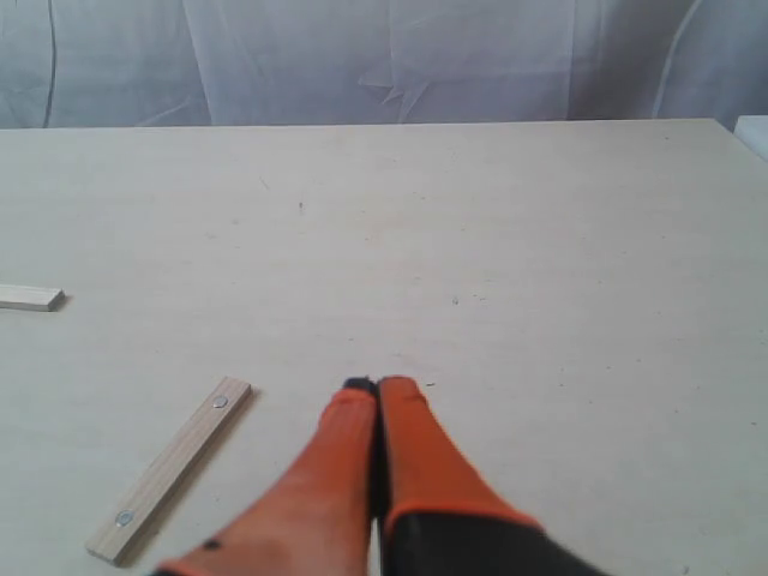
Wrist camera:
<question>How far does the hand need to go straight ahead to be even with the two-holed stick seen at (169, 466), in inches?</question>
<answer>Around 5.9 inches</answer>
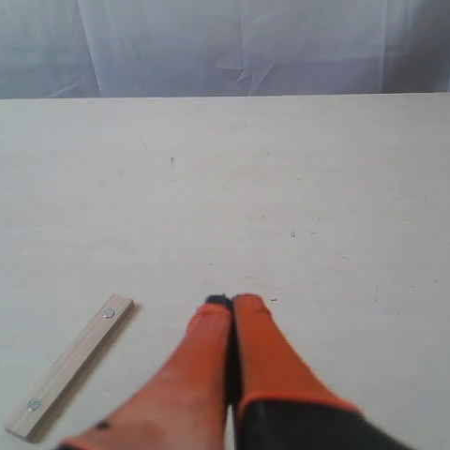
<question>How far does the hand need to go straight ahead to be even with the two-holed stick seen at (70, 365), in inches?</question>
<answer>Around 5.8 inches</answer>
